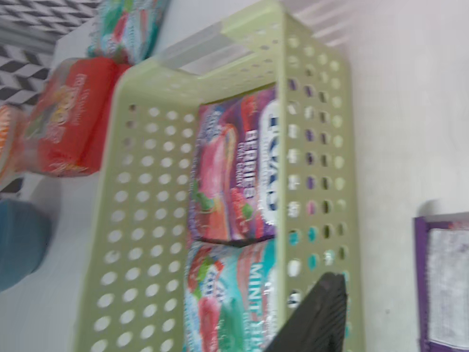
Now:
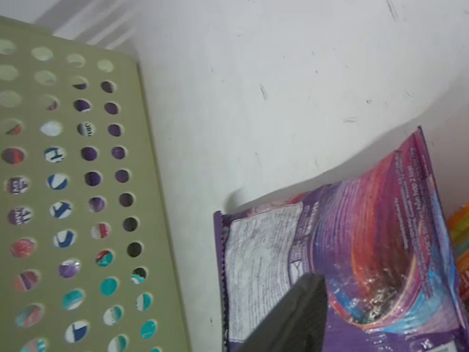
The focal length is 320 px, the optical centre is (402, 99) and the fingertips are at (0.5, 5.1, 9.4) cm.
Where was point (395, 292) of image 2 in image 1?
out of view
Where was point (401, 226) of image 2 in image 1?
out of view
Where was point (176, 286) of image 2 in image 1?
[358, 272]
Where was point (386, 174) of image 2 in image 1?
out of view
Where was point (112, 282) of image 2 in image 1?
[313, 259]
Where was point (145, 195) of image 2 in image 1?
[347, 183]
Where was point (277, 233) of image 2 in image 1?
out of view
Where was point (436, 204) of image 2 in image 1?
out of view
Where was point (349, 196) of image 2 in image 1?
out of view
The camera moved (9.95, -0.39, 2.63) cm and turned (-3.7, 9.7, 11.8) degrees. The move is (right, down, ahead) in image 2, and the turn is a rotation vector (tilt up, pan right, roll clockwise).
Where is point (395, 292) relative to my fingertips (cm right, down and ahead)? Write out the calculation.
Same point in image 1: out of view, so can't triangulate
Depth by eye ≈ 12.9 cm
Right of the camera ≈ -0.3 cm
Down from the camera ≈ 7.3 cm
From the fingertips = (right, down, depth) - fingertips = (-0.3, 7.3, 12.9) - (0.5, 5.1, 9.4) = (-0.8, 2.2, 3.5) cm
Would the fingertips close on that exact spot? no
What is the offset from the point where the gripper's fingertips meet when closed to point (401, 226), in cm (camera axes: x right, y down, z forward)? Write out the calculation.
Same point in image 1: out of view, so can't triangulate
Depth by eye ≈ 13.3 cm
Right of the camera ≈ -0.1 cm
Down from the camera ≈ 4.9 cm
From the fingertips = (right, down, depth) - fingertips = (-0.1, 4.9, 13.3) - (0.5, 5.1, 9.4) = (-0.6, -0.2, 3.9) cm
Would the fingertips close on that exact spot? no
